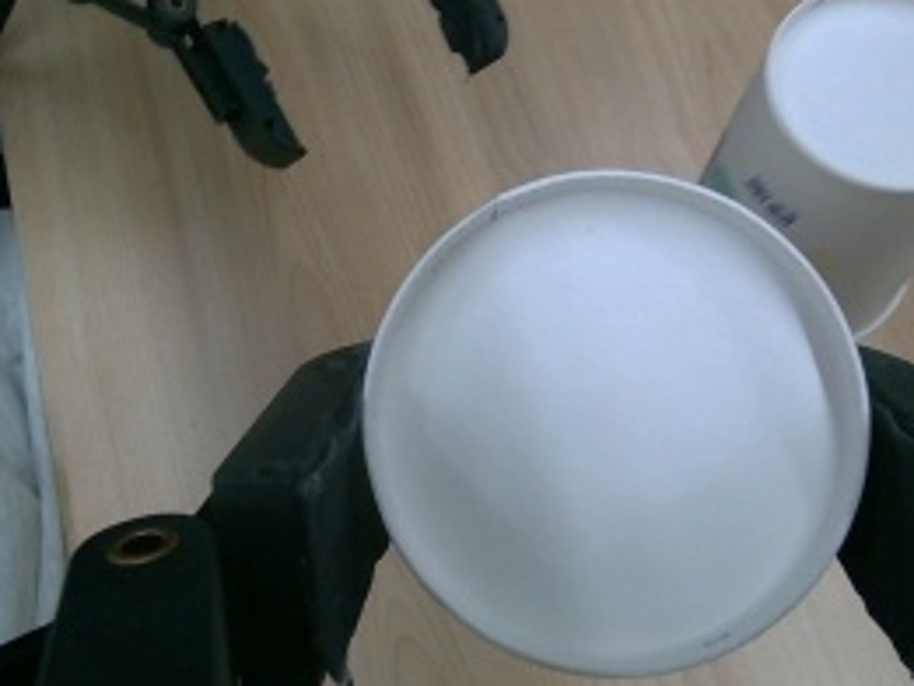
**Tell me if the paper cup at column 618, row 400 would slide into a 3 centimeters opening without touching the sides. (Y/N)**
N

